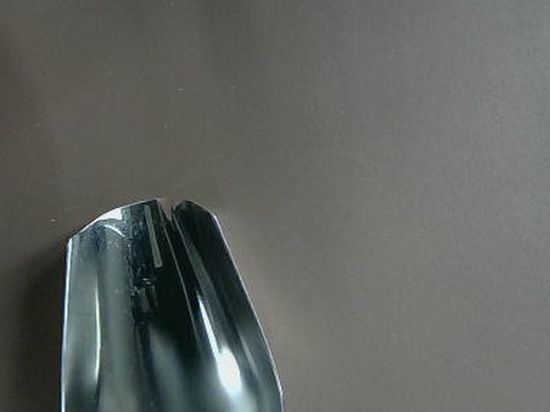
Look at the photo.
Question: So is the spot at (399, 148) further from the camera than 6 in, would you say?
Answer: Yes

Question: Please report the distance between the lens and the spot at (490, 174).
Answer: 12.9 in

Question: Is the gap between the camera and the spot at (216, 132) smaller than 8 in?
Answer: No

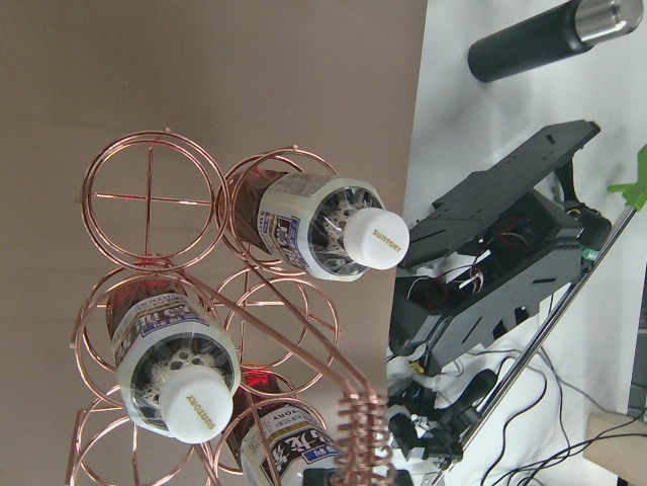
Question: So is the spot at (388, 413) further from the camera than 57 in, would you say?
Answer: No

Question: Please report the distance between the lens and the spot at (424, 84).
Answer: 28.5 in

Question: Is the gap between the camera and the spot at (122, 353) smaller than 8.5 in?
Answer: No

